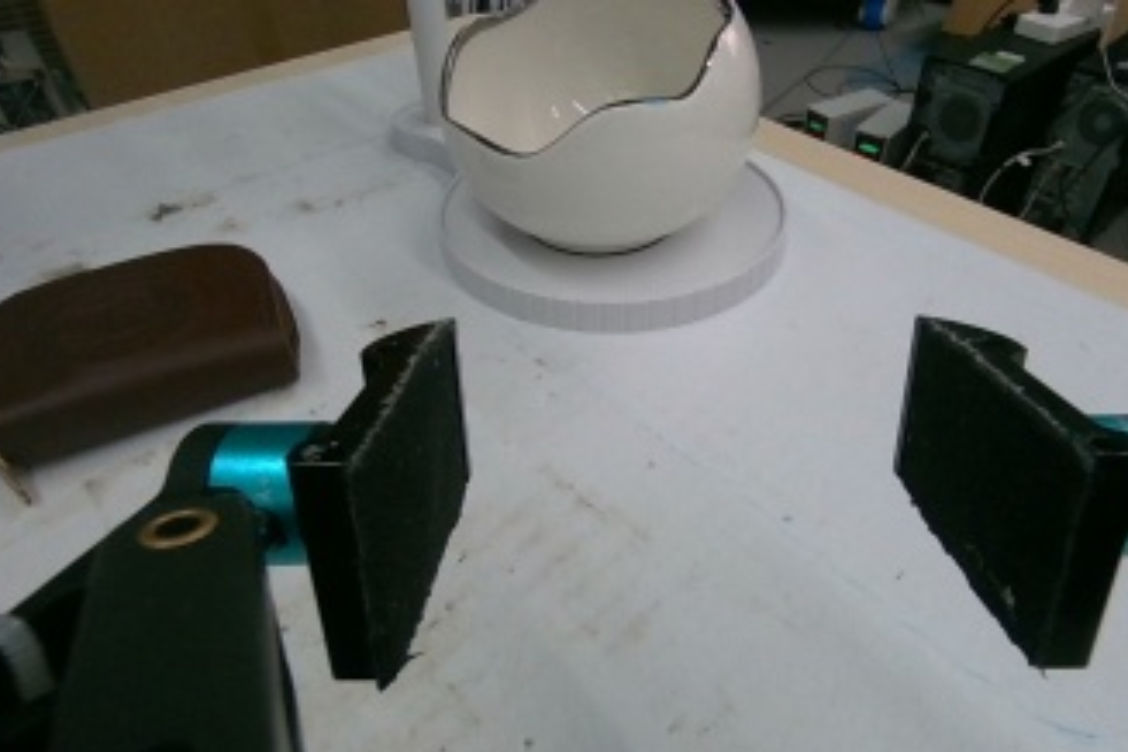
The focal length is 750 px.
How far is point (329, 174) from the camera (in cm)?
42.1
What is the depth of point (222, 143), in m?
0.452
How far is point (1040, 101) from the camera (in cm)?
141.4
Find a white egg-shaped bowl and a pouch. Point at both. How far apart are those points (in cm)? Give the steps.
White egg-shaped bowl: pixel (626, 167), depth: about 27.7 cm
Pouch: pixel (132, 343), depth: about 26.7 cm
Gap in the image plane: about 18.9 cm
Depth gap = 27.7 - 26.7 = 1.0 cm
Straight-line distance = sqrt(gap in the image plane^2 + depth gap^2) = sqrt(18.9^2 + 1.0^2) = 18.9 cm
